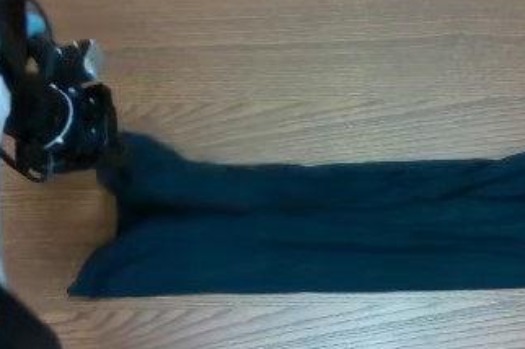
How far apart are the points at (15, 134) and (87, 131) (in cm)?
6.9
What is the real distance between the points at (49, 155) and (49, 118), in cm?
6.1
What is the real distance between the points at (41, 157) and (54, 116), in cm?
6.6
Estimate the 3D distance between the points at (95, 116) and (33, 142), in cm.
6.2
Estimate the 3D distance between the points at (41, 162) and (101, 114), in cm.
7.5
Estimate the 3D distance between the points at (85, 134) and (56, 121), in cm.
3.9
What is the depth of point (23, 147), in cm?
71.7
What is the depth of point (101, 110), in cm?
69.8
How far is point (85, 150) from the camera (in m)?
0.69
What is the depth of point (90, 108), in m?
0.70
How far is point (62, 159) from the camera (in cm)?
70.1
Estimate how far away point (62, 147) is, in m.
0.69
